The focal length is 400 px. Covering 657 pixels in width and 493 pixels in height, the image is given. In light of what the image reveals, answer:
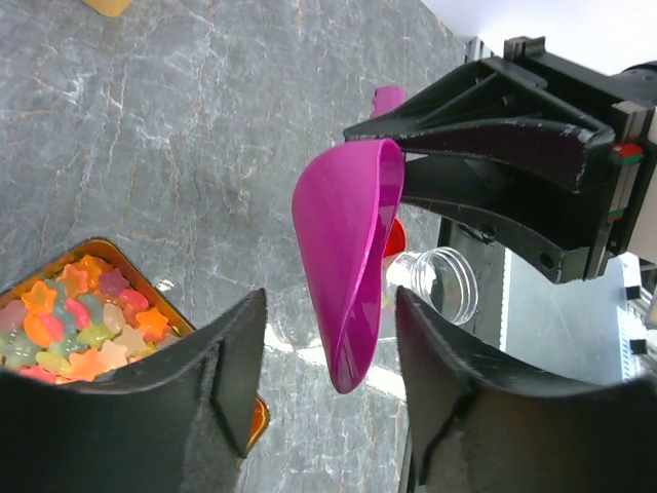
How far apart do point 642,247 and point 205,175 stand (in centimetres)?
31.5

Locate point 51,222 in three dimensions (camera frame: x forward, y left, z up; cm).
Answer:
(28.0, 19.9, 1.8)

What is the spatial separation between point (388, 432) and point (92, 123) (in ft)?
1.250

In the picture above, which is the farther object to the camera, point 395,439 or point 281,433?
point 395,439

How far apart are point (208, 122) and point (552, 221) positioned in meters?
0.306

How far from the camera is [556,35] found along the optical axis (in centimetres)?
68.7

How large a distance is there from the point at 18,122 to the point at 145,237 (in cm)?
11.6

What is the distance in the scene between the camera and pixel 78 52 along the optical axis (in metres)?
0.320

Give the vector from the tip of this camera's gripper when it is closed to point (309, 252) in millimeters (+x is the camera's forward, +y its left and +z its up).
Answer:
(0, 8, 17)

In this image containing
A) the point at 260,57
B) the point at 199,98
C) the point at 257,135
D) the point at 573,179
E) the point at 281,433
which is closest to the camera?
the point at 573,179

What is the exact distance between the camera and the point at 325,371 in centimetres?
37.5

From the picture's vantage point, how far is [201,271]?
1.091 ft

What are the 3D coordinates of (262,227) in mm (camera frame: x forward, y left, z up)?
(375, 67, 19)

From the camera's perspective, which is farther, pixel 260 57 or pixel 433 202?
pixel 260 57

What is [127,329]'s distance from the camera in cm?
27.9

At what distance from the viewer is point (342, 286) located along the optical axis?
12.4 centimetres

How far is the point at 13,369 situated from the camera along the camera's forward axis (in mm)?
239

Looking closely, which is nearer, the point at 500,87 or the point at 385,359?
the point at 500,87

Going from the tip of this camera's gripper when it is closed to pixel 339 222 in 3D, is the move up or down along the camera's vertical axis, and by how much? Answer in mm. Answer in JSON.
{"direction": "up", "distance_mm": 27}

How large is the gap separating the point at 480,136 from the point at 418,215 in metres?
0.341

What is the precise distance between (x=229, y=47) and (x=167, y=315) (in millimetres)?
280

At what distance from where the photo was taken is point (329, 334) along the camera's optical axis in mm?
124

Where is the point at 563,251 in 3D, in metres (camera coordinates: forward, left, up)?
(0.163, -0.093, -0.001)

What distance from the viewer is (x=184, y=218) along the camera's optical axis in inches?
13.20

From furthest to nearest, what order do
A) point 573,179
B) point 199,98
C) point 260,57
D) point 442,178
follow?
point 260,57
point 199,98
point 442,178
point 573,179

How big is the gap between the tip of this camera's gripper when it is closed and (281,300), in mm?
225

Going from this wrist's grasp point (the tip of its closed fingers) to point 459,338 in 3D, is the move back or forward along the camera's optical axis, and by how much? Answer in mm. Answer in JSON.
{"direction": "back", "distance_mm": 53}
